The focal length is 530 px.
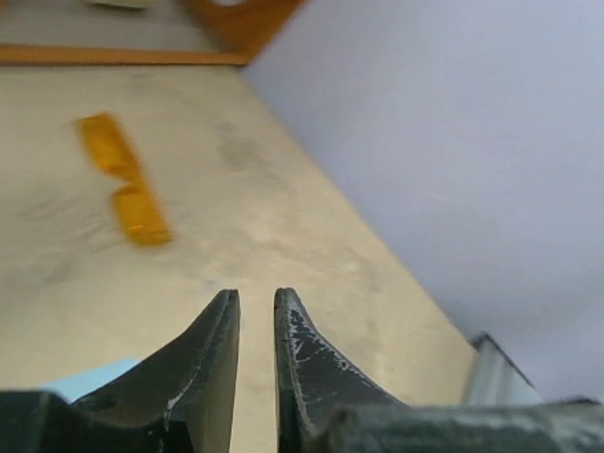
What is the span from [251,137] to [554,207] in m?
0.407

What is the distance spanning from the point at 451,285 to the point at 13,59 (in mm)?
623

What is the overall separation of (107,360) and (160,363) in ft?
1.012

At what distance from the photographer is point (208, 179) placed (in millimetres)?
582

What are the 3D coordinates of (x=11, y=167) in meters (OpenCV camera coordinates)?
(-0.232, -0.047, 0.414)

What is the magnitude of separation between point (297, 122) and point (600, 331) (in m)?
0.516

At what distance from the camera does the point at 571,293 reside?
0.723 meters

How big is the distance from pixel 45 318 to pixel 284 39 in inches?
23.08

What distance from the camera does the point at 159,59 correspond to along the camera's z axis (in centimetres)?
65.2

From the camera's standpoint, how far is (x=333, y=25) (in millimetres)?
765

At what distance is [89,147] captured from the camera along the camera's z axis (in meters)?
0.483

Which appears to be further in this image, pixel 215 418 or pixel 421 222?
pixel 421 222

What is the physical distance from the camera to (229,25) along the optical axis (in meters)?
0.831

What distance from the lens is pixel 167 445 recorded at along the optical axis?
5.3cm

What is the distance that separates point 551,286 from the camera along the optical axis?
73.2cm

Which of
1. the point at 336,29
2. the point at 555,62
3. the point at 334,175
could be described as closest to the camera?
the point at 555,62

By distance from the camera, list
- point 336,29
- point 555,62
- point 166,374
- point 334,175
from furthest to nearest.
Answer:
point 334,175 > point 336,29 > point 555,62 > point 166,374

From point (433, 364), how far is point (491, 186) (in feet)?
0.825

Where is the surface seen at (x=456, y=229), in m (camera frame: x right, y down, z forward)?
(0.219, 0.003, 0.762)

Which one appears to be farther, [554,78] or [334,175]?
[334,175]

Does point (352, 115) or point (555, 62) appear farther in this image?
point (352, 115)

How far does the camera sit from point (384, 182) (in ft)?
2.586

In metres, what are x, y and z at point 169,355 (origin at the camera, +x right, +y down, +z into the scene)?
(-0.024, 0.023, 0.095)
